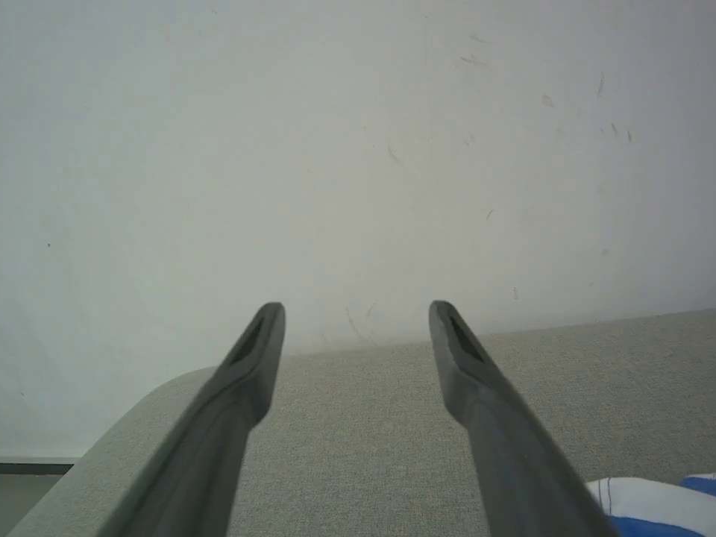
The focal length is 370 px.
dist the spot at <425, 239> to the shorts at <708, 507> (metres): 0.400
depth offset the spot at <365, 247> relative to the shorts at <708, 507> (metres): 0.379
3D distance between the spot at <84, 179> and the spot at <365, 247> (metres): 0.438
